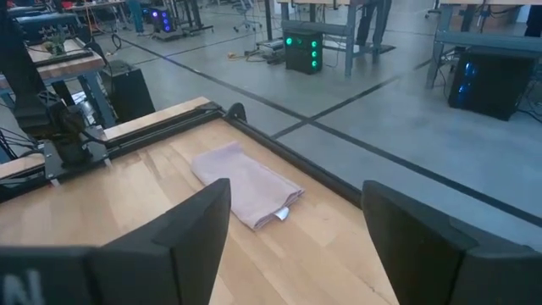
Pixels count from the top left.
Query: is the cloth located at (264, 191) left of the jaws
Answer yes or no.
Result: Yes
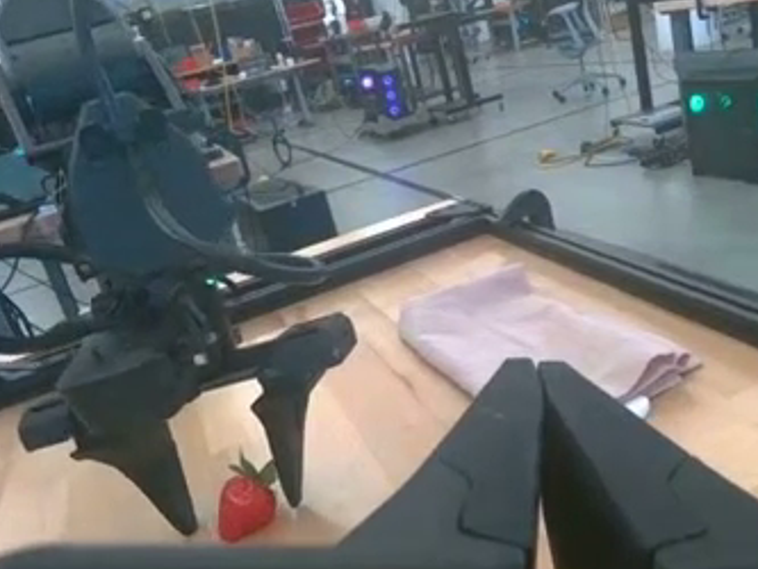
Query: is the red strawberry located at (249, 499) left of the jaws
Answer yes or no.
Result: Yes
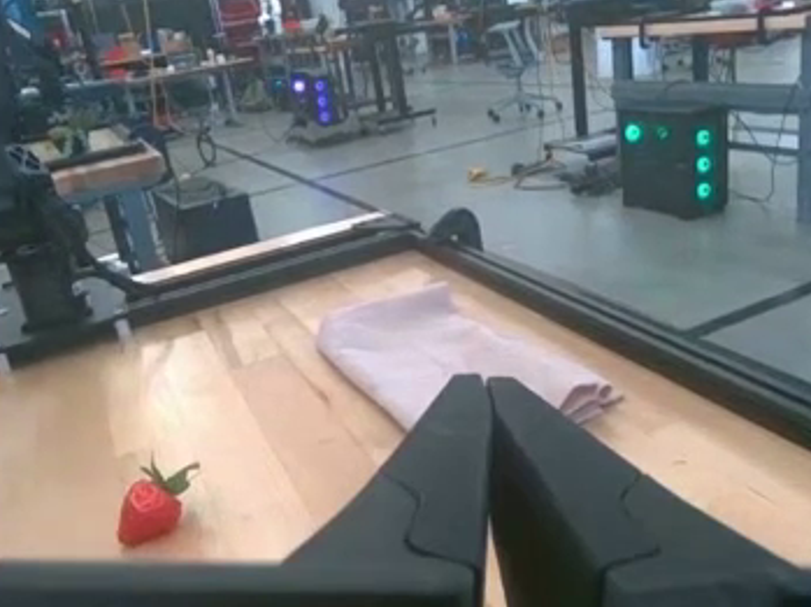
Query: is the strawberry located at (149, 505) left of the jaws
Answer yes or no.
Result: Yes
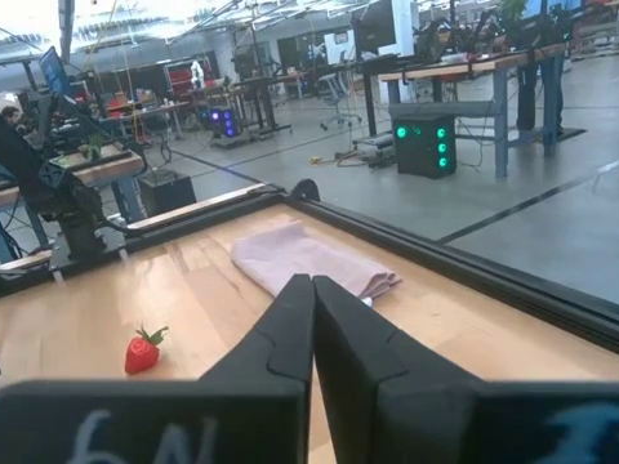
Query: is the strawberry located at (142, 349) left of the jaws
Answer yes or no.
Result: Yes
